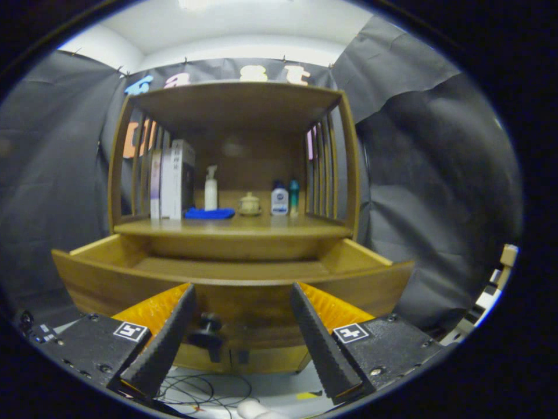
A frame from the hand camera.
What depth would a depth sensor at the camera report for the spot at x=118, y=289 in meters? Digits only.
0.143
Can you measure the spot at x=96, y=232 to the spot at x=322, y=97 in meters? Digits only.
1.455
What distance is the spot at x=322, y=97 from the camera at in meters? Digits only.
0.388
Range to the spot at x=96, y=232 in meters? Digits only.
0.776
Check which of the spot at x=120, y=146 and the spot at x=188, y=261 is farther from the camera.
spot at x=188, y=261
